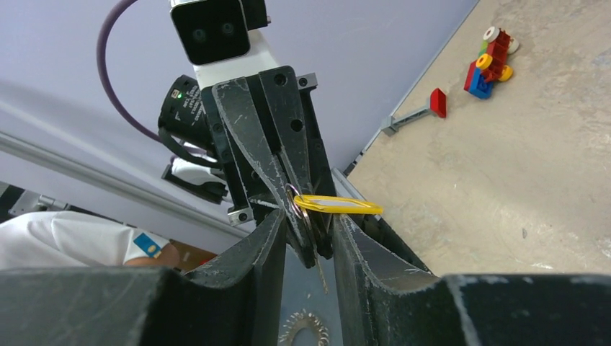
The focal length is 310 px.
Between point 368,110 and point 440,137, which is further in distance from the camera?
point 368,110

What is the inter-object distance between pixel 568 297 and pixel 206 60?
8.60 inches

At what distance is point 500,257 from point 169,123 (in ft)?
1.57

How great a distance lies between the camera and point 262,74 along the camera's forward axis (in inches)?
7.57

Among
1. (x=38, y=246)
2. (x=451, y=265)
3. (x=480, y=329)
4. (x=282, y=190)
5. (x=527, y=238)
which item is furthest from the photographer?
(x=38, y=246)

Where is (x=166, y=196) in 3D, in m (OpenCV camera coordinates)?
(-0.363, 0.047, 0.779)

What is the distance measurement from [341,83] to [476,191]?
41.3cm

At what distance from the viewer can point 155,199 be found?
2.464 ft

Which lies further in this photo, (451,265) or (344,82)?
(344,82)

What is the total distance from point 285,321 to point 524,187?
59.3cm

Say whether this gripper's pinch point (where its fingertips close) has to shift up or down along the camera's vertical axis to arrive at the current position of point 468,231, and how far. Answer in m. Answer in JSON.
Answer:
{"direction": "down", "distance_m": 0.064}

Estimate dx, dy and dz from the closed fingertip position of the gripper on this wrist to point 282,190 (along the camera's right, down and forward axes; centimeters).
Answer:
(-1.3, -1.9, 1.3)

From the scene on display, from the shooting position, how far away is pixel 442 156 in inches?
24.65

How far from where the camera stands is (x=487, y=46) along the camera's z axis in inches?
23.38

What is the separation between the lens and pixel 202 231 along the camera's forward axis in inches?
37.34

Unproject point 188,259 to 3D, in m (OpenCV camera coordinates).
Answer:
(-0.492, 0.327, 1.247)

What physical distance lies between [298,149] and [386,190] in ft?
1.84

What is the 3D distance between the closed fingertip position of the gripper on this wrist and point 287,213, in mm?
14

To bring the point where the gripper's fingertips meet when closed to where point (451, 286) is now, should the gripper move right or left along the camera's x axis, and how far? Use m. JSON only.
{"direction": "right", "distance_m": 0.016}

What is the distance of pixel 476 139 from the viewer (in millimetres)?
582

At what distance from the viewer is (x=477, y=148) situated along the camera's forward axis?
573 millimetres

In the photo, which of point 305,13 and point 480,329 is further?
point 305,13

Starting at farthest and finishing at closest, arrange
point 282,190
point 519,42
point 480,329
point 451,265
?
point 519,42
point 451,265
point 282,190
point 480,329

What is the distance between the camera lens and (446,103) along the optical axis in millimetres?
680

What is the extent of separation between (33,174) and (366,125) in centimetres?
82.7

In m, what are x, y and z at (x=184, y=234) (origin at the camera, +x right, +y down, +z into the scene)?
(-0.383, 0.172, 0.937)

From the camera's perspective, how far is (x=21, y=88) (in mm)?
636
